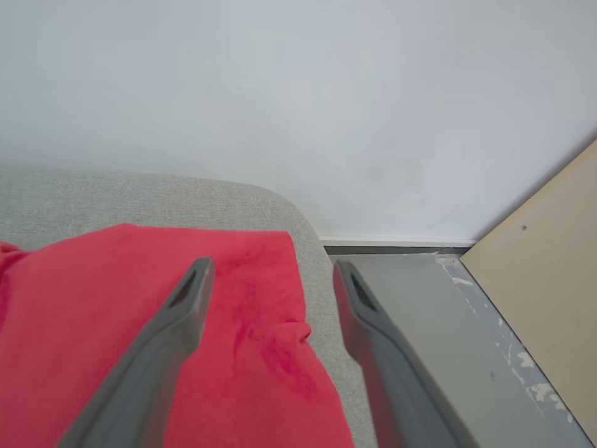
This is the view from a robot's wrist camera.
Query: Tell me the distance between the camera and the tan board at [594, 279]. Tell me briefly.
Result: 0.665 m.
Query: Estimate the real-world distance between the spot at [175, 38] and the spot at [379, 172]. Tell me briefly.
Result: About 0.375 m, straight-line.
Query: What depth would a depth sensor at the camera report for the spot at [175, 38]? Tell me briefly.
Result: I'd estimate 0.350 m.
